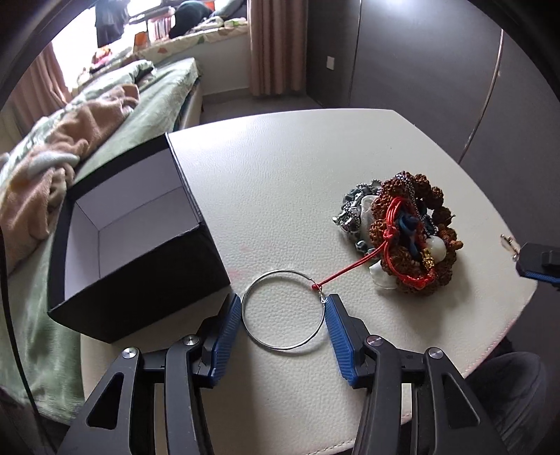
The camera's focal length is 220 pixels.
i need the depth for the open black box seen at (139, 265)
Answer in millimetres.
approximately 77 mm
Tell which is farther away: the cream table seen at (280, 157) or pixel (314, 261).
the cream table seen at (280, 157)
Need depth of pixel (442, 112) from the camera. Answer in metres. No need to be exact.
approximately 0.45 m
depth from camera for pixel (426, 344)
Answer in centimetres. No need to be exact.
approximately 10 cm
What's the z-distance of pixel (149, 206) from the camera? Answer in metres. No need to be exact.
approximately 0.17 m
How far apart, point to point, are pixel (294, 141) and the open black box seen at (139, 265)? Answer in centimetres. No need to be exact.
approximately 21 cm
